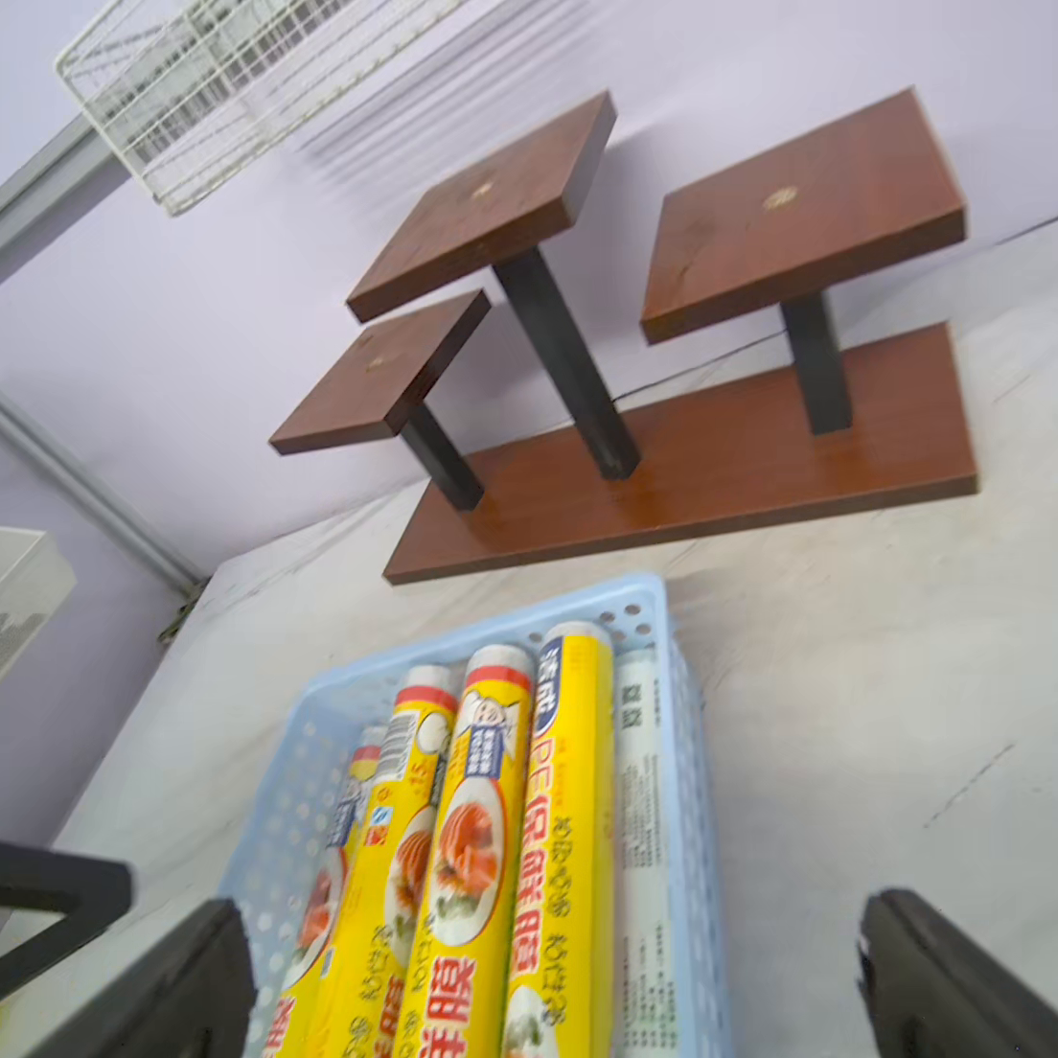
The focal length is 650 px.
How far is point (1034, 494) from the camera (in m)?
0.355
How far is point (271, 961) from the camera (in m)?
0.350
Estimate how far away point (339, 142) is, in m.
0.519
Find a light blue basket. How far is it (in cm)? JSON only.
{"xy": [347, 701], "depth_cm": 42.7}
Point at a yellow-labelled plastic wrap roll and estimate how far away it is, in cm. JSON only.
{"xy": [558, 1012], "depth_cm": 22.4}
